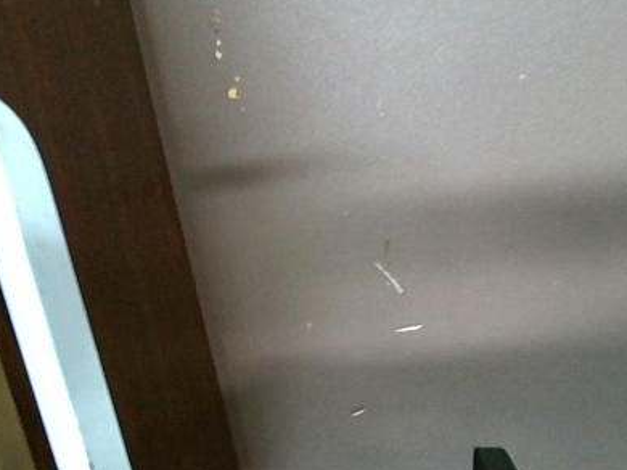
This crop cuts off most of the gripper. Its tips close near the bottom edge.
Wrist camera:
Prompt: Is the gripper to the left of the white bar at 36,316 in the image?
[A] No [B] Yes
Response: [A] No

